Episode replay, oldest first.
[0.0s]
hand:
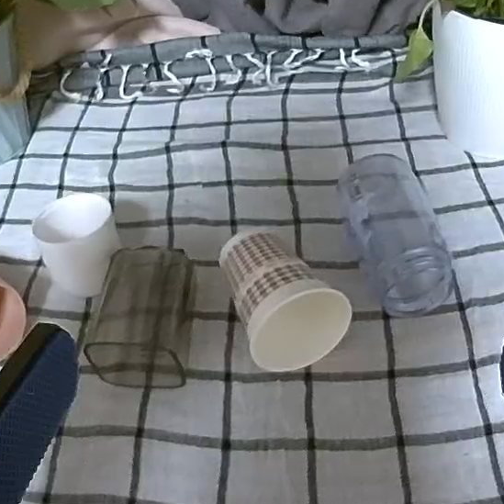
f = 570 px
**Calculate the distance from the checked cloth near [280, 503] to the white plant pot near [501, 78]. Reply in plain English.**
386 mm or so.

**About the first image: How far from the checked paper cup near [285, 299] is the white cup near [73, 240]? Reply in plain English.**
Around 165 mm.

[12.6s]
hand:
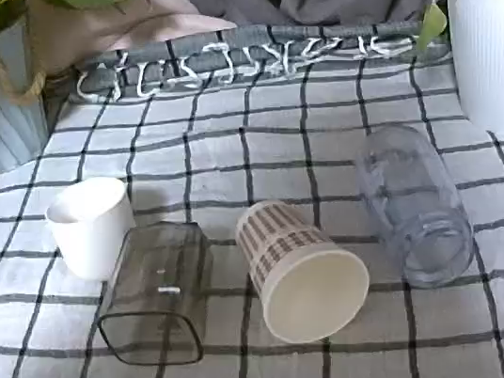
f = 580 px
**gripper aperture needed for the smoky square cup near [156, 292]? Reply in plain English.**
Maybe 69 mm.

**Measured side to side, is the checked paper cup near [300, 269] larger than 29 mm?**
Yes.

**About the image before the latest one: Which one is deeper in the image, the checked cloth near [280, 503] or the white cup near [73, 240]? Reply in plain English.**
The white cup lies farther out.

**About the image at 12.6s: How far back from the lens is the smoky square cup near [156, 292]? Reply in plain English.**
It's about 371 mm away.

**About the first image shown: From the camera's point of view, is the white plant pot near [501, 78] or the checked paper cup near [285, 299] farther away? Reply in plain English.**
I think the white plant pot.

